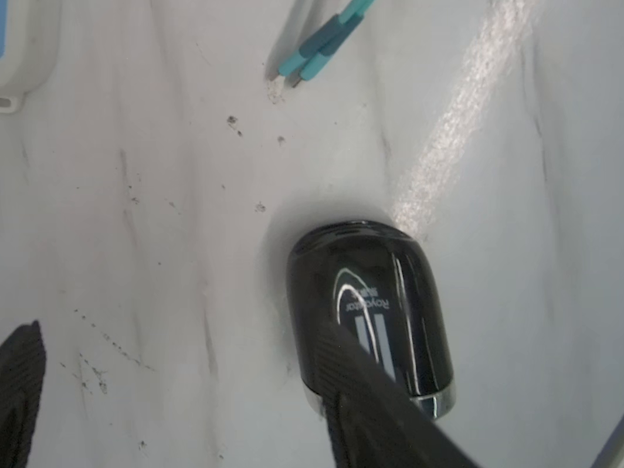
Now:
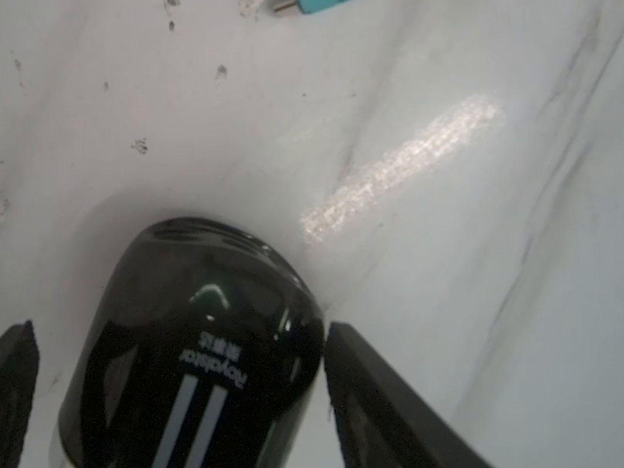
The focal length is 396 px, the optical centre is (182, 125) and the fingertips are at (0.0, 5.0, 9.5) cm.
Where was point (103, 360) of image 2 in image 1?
[309, 334]
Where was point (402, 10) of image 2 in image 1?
[363, 41]
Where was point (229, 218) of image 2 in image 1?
[334, 218]
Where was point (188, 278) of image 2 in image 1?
[328, 265]
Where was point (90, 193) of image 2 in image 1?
[247, 250]
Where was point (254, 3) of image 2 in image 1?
[277, 93]
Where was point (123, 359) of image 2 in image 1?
[320, 328]
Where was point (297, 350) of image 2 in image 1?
[412, 272]
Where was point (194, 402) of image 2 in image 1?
[370, 330]
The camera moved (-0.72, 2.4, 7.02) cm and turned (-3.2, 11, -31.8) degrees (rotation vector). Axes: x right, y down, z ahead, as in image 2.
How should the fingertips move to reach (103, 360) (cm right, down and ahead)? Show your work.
In image 1: (309, 334)
Lens distortion: small, but non-square pixels can throw off triangulation
Estimated depth ≈ 9.2 cm
Right of the camera ≈ -1.8 cm
Down from the camera ≈ 5.1 cm
From the fingertips = (right, down, depth) - fingertips = (-1.8, 5.1, 9.2) - (0.0, 5.0, 9.5) = (-1.8, 0.1, -0.3) cm
Between the fingers? yes
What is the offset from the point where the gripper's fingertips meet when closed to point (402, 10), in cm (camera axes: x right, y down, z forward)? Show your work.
In image 1: (363, 41)
Lens distortion: small
Corrected for the turn = (363, 41) rotated by (3.2, -11, 31.8) degrees = (303, 107)
Parallax in x = 303 - 402 = -99 px
Pixels from centre = 303 - 182 = 121 px
Depth = (focal length · move right - pixels from centre · move ahead) / parallax = (396 · (-0.72) - 121 · 7.02) / (-99) = (-285.12 - 849.42) / (-99) = -1134.54 / (-99) = 11.5 cm
Right of the camera ≈ 6.5 cm
Down from the camera ≈ -3.1 cm
From the fingertips = (right, down, depth) - fingertips = (6.5, -3.1, 11.5) - (0.0, 5.0, 9.5) = (6.5, -8.1, 2.0) cm
Between the fingers? no
